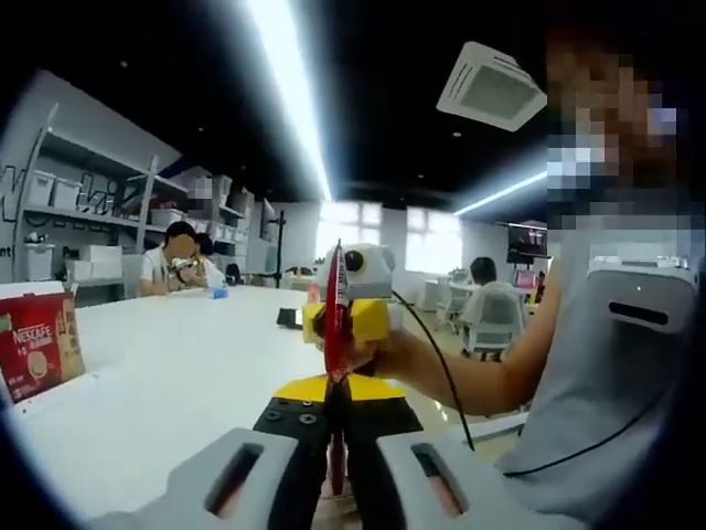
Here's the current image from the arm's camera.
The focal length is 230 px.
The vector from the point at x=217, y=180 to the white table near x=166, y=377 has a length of 3.6 metres.
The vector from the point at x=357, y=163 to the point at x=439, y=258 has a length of 2.7 metres.
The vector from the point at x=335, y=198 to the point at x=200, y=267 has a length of 4.1 metres.
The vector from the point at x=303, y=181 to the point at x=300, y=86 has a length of 2.8 metres.
